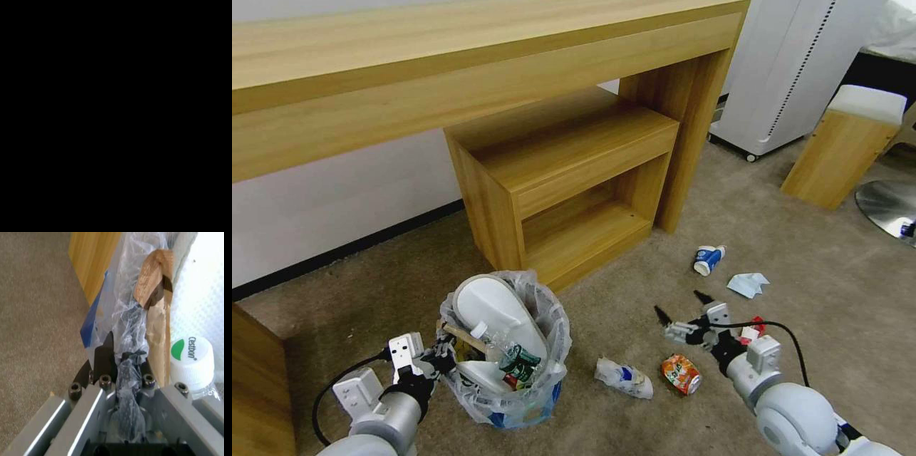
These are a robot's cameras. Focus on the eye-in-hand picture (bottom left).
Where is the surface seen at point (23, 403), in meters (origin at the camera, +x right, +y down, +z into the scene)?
(-0.224, 0.113, 0.365)

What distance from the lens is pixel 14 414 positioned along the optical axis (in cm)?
34.8

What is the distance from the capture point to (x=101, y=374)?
0.360ft

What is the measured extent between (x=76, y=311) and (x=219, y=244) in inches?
19.22

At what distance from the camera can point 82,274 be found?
0.619m

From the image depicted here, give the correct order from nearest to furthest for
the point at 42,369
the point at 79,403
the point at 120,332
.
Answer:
1. the point at 79,403
2. the point at 120,332
3. the point at 42,369

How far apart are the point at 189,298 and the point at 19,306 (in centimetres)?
49.5

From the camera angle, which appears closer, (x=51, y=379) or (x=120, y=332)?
(x=120, y=332)

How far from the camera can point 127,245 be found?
12.9 centimetres

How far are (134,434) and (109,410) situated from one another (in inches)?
0.75

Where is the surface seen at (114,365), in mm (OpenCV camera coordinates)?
(1, 12, 113)

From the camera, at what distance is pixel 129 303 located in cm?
12.2

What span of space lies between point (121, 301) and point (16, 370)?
0.382 meters

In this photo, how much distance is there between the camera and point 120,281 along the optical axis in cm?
13.1

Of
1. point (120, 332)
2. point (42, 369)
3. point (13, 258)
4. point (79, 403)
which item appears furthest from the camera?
point (13, 258)

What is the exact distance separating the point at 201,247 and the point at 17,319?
0.486 meters

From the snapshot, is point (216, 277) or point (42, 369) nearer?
point (216, 277)

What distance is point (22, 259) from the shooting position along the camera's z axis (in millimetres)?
553

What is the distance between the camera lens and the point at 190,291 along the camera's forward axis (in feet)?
0.478

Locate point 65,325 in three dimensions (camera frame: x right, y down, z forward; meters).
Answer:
(-0.161, -0.049, 0.515)

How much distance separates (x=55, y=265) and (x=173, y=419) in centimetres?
65.9

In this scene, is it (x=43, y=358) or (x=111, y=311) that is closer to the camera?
(x=111, y=311)

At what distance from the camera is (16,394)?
367mm
